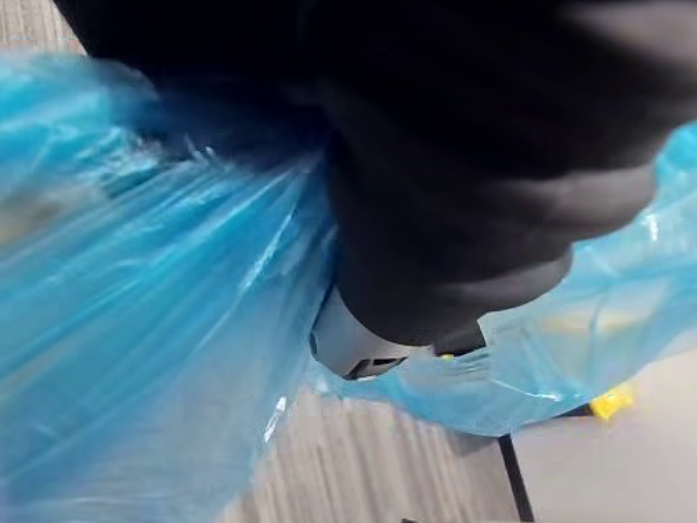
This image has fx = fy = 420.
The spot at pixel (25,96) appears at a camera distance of 3.2 inches.
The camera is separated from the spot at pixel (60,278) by 3.8 inches.
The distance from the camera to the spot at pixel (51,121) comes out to 3.4 inches.
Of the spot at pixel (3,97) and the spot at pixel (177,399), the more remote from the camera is the spot at pixel (177,399).
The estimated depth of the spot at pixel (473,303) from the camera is 3.2 inches.
